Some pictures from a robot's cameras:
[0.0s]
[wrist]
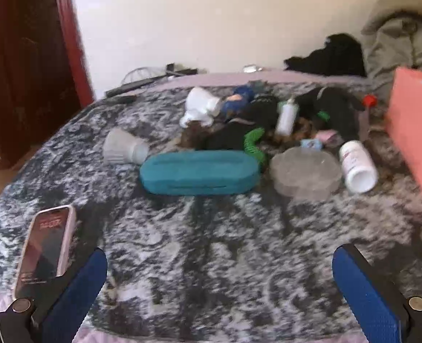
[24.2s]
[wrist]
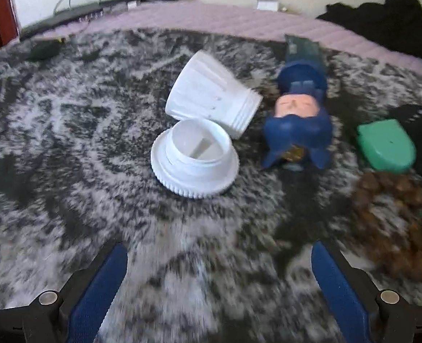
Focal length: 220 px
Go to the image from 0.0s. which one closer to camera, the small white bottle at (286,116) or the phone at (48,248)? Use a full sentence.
Looking at the small white bottle at (286,116) and the phone at (48,248), what sits nearer the lens is the phone.

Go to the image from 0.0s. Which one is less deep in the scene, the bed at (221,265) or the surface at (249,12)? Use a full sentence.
Of the surface at (249,12) and the bed at (221,265), the one nearer the lens is the bed at (221,265).

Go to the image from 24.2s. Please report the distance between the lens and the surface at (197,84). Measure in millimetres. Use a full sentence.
The range from the camera to the surface at (197,84) is 148mm.

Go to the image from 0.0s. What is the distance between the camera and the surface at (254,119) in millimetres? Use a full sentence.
The distance between the lens and the surface at (254,119) is 449mm.

